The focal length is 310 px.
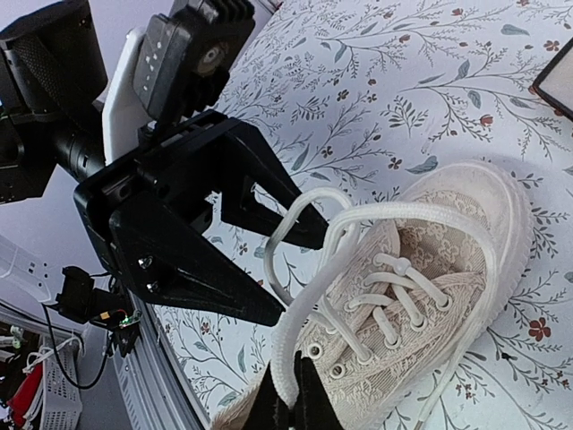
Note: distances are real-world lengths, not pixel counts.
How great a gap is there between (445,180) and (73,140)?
0.23 meters

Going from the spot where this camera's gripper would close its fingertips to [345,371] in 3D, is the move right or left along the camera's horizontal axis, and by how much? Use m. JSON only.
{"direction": "right", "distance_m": 0.028}

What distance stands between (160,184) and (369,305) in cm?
11.8

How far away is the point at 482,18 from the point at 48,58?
0.37 meters

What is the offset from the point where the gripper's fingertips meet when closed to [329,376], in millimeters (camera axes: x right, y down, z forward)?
(20, 31, 46)

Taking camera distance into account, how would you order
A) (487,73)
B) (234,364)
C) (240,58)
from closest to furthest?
(487,73), (234,364), (240,58)

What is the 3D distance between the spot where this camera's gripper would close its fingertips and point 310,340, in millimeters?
59

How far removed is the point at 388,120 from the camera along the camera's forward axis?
0.27 meters

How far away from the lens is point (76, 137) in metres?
0.16

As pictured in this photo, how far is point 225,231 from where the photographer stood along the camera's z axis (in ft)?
1.23

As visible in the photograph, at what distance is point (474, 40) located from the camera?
23.2 centimetres

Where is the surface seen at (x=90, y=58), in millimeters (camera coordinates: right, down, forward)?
(-111, -87, 132)

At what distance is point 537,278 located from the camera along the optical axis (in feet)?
0.46

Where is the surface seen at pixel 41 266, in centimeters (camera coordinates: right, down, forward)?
(-39.0, 8.4, 37.0)

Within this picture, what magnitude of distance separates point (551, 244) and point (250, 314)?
18.2 centimetres

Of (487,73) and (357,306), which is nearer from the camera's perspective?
(357,306)

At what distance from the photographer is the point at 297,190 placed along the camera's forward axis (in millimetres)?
160

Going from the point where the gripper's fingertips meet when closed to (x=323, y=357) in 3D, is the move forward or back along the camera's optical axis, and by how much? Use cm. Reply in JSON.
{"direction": "forward", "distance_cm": 4.6}

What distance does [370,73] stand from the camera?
31.5 cm

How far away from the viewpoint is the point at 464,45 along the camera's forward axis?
9.38 inches

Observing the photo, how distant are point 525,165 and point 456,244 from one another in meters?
0.09

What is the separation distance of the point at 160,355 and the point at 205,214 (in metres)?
0.30

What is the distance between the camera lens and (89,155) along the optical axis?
15.3 cm

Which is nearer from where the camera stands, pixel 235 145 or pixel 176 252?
pixel 176 252

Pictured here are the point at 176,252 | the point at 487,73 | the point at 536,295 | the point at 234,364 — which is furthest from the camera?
the point at 234,364

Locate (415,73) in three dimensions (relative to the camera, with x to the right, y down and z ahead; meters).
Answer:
(0.130, -0.141, 0.269)
